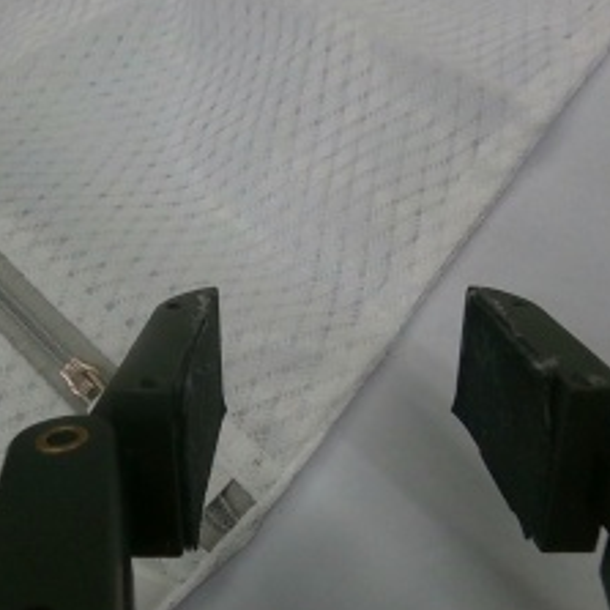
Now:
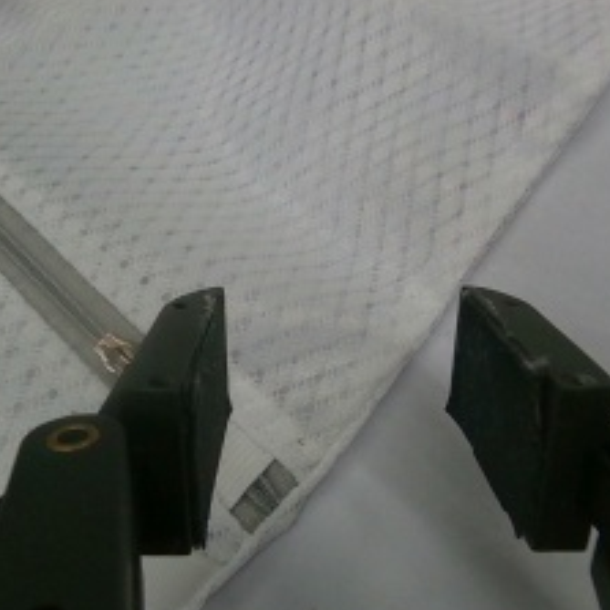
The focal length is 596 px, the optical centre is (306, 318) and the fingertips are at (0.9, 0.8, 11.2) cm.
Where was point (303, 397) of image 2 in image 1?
[260, 419]
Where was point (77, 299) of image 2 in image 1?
[45, 324]
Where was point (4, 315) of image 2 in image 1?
out of view
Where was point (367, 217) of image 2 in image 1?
[327, 242]
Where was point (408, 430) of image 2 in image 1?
[364, 449]
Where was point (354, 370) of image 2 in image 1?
[310, 392]
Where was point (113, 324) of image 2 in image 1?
[79, 348]
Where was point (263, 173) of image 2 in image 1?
[229, 199]
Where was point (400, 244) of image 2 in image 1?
[358, 269]
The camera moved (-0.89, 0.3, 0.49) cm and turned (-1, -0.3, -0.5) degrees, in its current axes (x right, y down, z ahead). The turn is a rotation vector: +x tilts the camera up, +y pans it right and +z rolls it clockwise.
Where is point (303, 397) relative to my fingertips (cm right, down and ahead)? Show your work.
Match in image 1: (260, 419)
Lens distortion: small
Corrected for the turn = (260, 419) rotated by (1, 0.3, 0.5) degrees = (262, 408)
Shift in x = 262 - 303 = -41 px
Pixels from centre = 262 - 306 = -44 px
Depth = (focal length · move right - pixels from centre · move ahead) / shift = (596 · (-0.89) - (-44) · 0.49) / (-41) = (-530.44 - (-21.56)) / (-41) = -508.88 / (-41) = 12.4 cm
Right of the camera = (x - centre x) · depth / focal length = (303 - 306) · 12.4 / 596 = -0.1 cm
Down from the camera = (y - centre y) · depth / focal length = (397 - 318) · 12.4 / 596 = 1.6 cm
Offset = (right, down, depth) - fingertips = (-0.1, 1.6, 12.4) - (0.9, 0.8, 11.2) = (-1.0, 0.8, 1.2) cm
If I closed now, would that point be between the fingertips? maybe
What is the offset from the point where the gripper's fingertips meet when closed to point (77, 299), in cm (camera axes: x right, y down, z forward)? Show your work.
Match in image 1: (45, 324)
Lens distortion: small
Corrected for the turn = (45, 324) rotated by (1, 0.3, 0.5) degrees = (49, 311)
Shift in x = 49 - 77 = -28 px
Pixels from centre = 49 - 306 = -257 px
Depth = (focal length · move right - pixels from centre · move ahead) / shift = (596 · (-0.89) - (-257) · 0.49) / (-28) = (-530.44 - (-125.93)) / (-28) = -404.51 / (-28) = 14.4 cm
Right of the camera = (x - centre x) · depth / focal length = (77 - 306) · 14.4 / 596 = -5.5 cm
Down from the camera = (y - centre y) · depth / focal length = (299 - 318) · 14.4 / 596 = -0.5 cm
Offset = (right, down, depth) - fingertips = (-5.5, -0.5, 14.4) - (0.9, 0.8, 11.2) = (-6.4, -1.3, 3.2) cm
If I closed now, would that point be between the fingertips? no
